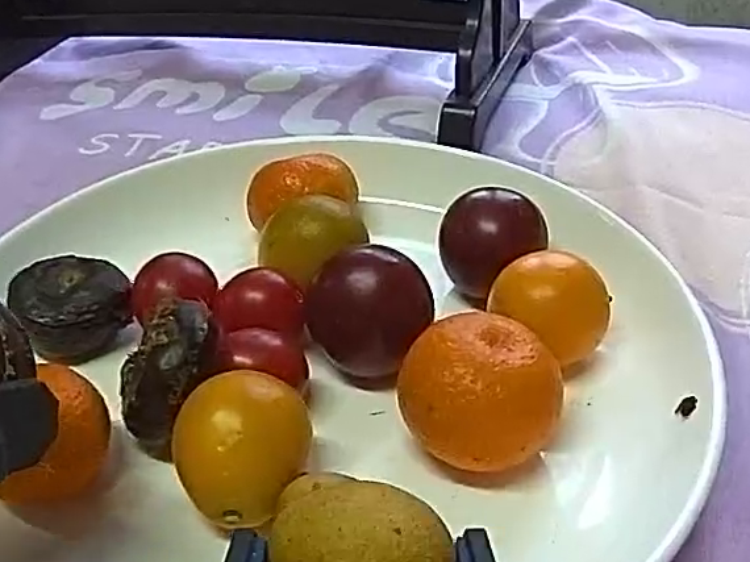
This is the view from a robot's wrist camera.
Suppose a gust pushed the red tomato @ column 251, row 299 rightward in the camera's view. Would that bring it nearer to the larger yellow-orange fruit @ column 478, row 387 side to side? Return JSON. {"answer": "yes"}
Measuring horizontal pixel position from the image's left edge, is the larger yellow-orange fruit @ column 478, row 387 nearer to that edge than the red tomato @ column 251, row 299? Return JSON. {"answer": "no"}
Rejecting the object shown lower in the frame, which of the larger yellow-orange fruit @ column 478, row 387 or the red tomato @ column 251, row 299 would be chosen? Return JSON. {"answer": "the red tomato"}
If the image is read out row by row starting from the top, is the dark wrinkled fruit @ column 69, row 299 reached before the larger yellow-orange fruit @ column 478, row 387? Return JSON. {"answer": "yes"}
